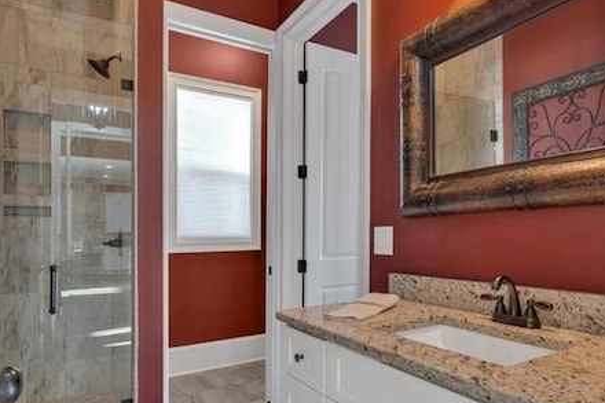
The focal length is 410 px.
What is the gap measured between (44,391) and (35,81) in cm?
173

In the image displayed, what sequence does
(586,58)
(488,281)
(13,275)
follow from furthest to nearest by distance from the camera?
1. (13,275)
2. (488,281)
3. (586,58)

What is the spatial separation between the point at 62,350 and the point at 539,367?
8.29 ft

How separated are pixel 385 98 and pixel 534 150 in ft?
2.52

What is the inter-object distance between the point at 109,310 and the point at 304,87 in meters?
1.81

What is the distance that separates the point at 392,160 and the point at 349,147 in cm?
105

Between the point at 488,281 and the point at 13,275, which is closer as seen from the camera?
the point at 488,281

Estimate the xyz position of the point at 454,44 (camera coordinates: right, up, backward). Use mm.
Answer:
(557, 567, -1473)

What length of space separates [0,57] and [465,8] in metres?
2.45

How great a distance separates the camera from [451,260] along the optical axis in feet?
4.77

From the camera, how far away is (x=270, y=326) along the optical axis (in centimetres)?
277

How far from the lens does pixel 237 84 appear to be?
3.65 meters

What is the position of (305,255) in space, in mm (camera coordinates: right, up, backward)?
(30, -360, -2672)

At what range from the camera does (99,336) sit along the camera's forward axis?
2.38 metres

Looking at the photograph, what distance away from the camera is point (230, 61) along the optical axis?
3.63 metres

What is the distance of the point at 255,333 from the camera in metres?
3.62

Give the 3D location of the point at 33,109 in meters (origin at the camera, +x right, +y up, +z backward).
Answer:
(-1.50, 0.51, -2.41)

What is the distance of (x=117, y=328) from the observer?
230 cm

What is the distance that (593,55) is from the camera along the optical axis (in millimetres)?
1082

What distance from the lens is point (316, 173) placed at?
2.71m

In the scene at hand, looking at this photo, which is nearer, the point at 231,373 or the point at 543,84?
the point at 543,84

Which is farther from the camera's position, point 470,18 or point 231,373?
point 231,373

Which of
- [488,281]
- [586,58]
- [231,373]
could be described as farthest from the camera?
[231,373]
